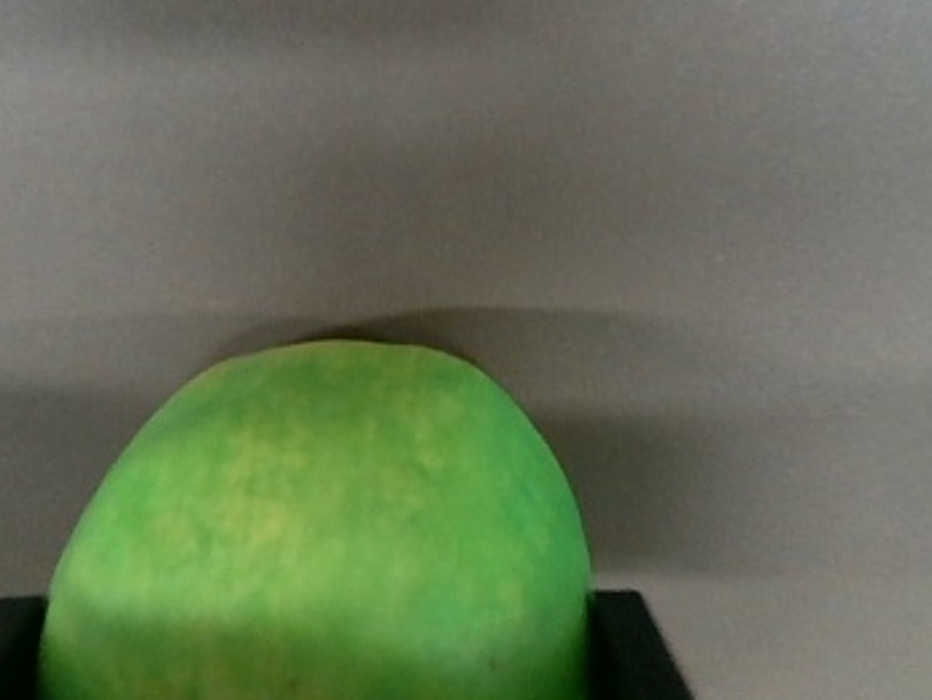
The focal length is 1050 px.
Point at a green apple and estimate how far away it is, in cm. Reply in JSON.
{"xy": [313, 642], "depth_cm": 11.9}
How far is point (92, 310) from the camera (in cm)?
18.1
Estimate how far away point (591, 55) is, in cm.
15.4
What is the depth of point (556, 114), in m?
0.158
